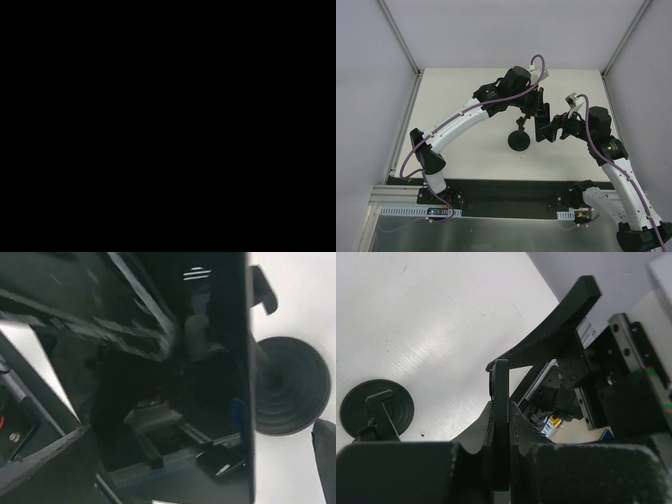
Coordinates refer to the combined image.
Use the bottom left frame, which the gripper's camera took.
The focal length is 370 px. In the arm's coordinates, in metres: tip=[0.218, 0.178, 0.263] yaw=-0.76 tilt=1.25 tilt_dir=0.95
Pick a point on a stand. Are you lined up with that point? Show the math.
Stand: pixel (288, 386)
Going straight down, the gripper lands at: (205, 430)
Error right in the image ≈ -0.005 m (as if seen from straight overhead; perspective puts the point's pixel right of the landing spot)
Error up in the image ≈ 0.099 m
Image right, in the arm's axes = (cos(yaw), sin(yaw)) = (cos(-0.76), sin(-0.76)) = (0.725, -0.689)
Image up, in the arm's axes = (-sin(yaw), cos(yaw)) = (0.689, 0.725)
Move = error right × image right + error up × image up = -0.005 × (0.725, -0.689) + 0.099 × (0.689, 0.725) = (0.065, 0.075) m
Goal = tip + move = (0.218, 0.178) + (0.065, 0.075) = (0.283, 0.253) m
Distance to move = √(0.065² + 0.075²) = 0.099 m
Lined up (within 0.02 m)? 0.099 ≥ 0.02, so no
